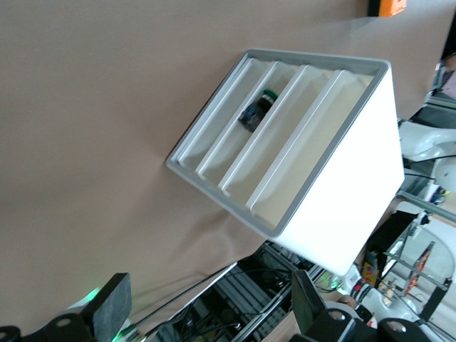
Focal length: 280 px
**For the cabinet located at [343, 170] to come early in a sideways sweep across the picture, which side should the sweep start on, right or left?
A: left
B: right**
B

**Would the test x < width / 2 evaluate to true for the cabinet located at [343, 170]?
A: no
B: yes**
A

